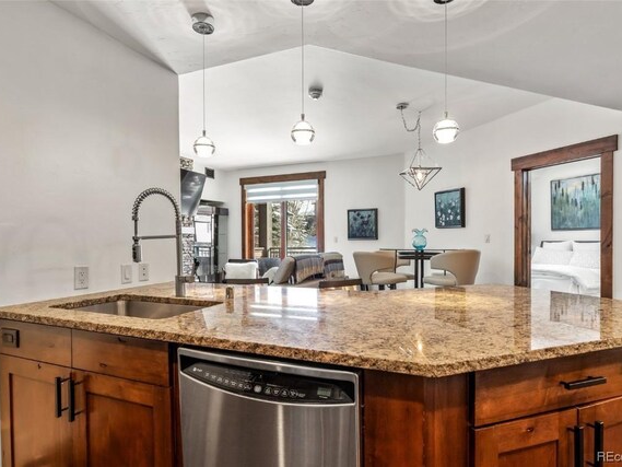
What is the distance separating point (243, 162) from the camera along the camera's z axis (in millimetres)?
7284

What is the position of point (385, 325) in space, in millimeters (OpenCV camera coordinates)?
(244, 301, 1227)

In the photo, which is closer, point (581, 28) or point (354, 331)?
point (354, 331)

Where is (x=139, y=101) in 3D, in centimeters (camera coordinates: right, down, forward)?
(-104, -80, 229)

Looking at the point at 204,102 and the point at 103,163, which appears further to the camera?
the point at 204,102

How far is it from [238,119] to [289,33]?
267cm

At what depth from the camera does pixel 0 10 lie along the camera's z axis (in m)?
1.65

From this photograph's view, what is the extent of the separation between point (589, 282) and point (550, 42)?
427 centimetres

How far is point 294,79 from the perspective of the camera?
11.2 ft

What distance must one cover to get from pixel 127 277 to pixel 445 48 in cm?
227

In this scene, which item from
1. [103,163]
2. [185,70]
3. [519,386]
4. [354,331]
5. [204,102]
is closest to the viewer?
[519,386]

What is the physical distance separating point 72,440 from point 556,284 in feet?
20.2

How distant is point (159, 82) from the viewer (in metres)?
2.42

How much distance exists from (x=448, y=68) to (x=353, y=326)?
77.2 inches

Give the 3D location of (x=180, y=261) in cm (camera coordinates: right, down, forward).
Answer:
(-67, 15, 195)

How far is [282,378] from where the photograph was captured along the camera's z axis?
1.03 m

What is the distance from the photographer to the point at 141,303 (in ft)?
6.50

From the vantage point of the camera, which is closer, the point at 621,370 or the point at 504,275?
the point at 621,370

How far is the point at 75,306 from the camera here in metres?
1.79

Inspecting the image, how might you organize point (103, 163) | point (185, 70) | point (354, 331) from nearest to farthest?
1. point (354, 331)
2. point (103, 163)
3. point (185, 70)

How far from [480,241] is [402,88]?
100 inches

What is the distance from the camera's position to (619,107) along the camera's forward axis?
312 centimetres

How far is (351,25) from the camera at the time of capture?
1.98 metres
